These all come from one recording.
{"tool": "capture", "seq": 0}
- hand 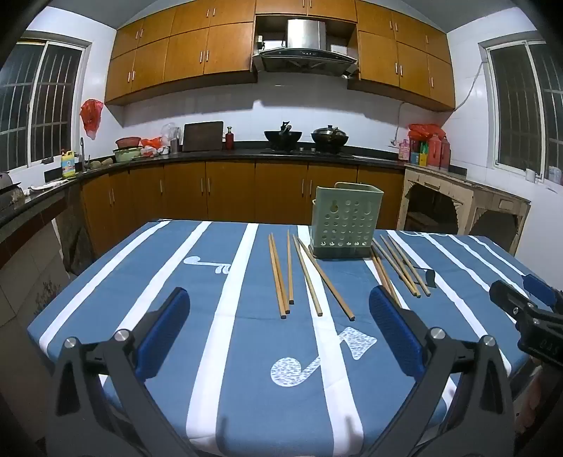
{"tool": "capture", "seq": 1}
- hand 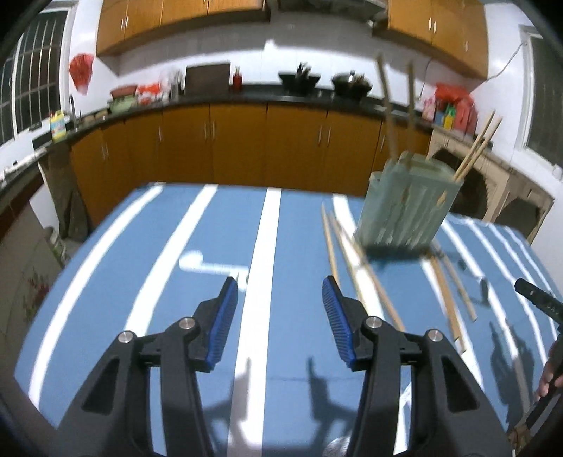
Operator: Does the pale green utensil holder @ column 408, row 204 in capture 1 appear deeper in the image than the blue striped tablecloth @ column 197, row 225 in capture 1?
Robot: No
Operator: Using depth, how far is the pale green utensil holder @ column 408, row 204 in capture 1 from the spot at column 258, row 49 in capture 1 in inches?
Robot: It's about 74.6 inches.
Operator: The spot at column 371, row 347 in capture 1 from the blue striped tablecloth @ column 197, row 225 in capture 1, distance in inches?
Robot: They're about 12.6 inches apart.
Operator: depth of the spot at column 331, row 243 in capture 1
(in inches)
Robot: 12.5 inches or so.
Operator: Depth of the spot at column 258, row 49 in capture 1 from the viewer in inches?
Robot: It's 53.3 inches away.
